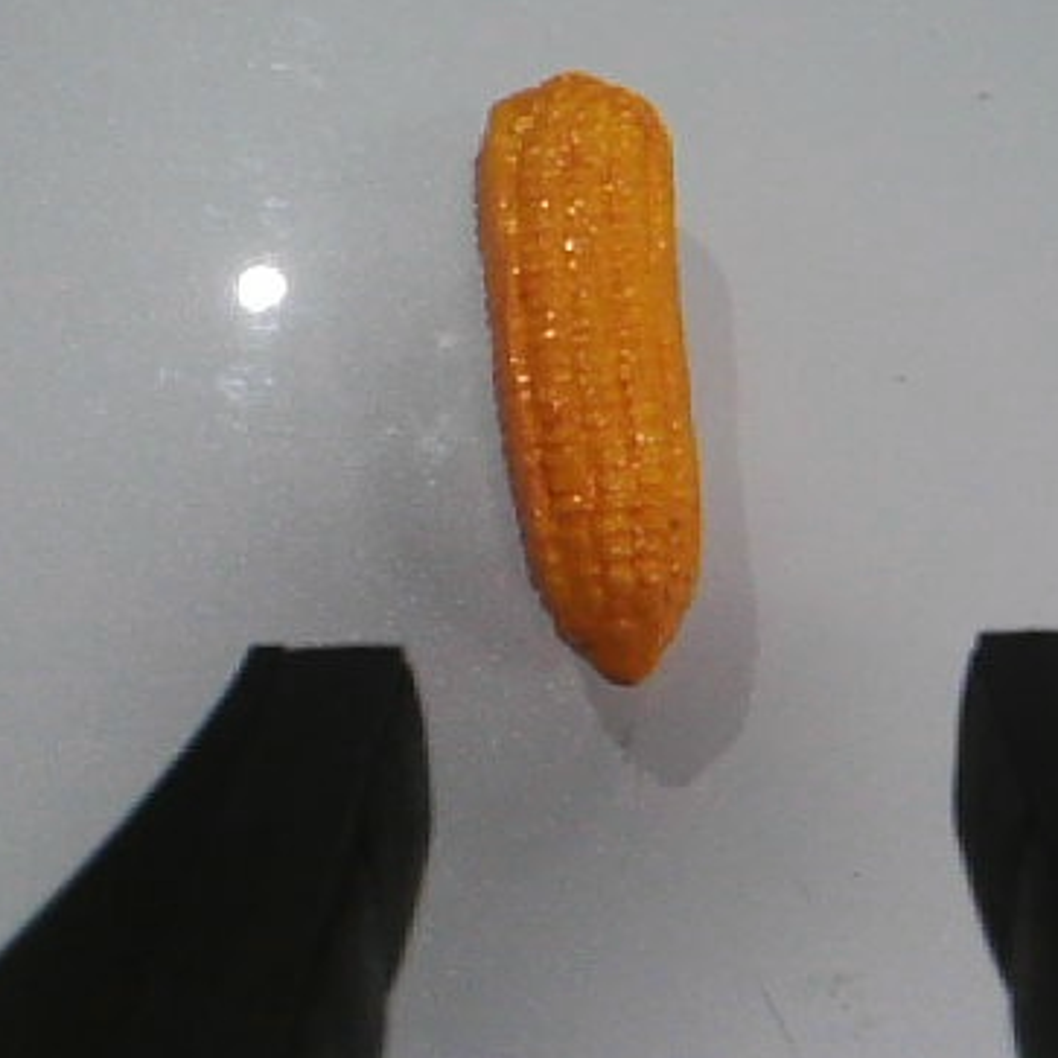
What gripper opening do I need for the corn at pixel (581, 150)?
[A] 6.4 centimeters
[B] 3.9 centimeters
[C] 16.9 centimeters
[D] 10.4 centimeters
[B]
